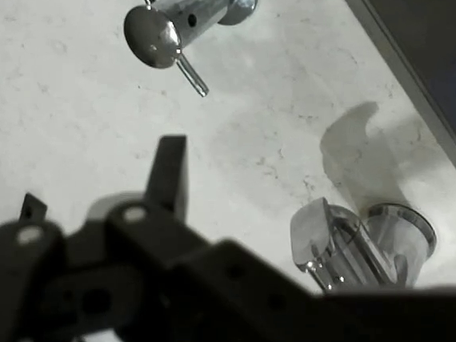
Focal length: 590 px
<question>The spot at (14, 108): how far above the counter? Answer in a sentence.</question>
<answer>Its height is 0.0 centimeters.</answer>
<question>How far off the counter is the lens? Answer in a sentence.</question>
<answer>The camera is at 30.9 centimeters.</answer>
